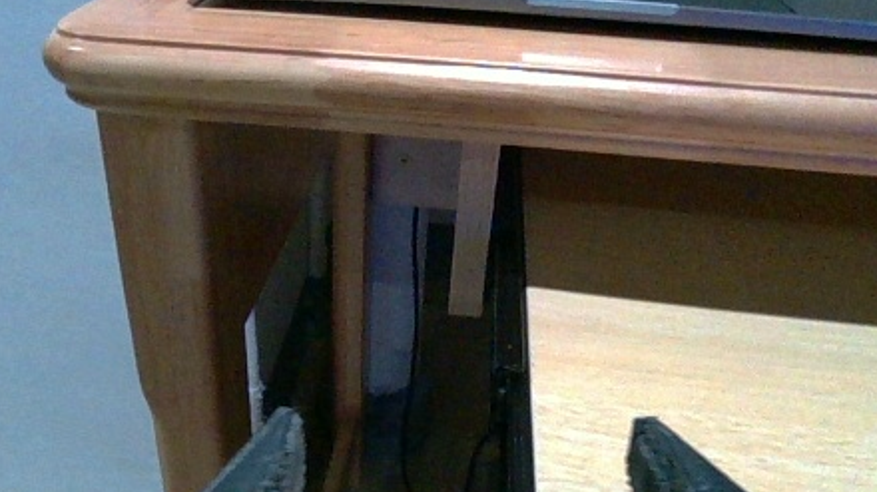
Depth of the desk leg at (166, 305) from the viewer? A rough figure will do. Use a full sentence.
Measured from the camera, the desk leg at (166, 305) is 336 mm away.

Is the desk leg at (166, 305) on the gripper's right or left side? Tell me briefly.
The desk leg at (166, 305) lies to the gripper's left.

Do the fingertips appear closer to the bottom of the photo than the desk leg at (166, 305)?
Yes.

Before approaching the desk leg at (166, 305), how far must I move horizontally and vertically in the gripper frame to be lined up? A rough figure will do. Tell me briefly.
You'd move 104 mm left and 109 mm down.

